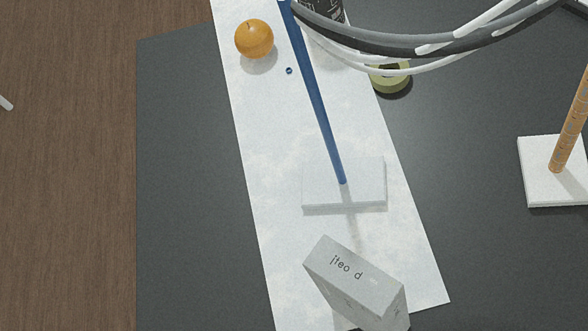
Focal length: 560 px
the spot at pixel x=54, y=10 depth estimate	95 in
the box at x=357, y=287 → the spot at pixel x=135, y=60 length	73 in
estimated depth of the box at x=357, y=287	20 in
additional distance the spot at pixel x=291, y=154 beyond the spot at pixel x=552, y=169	5 in
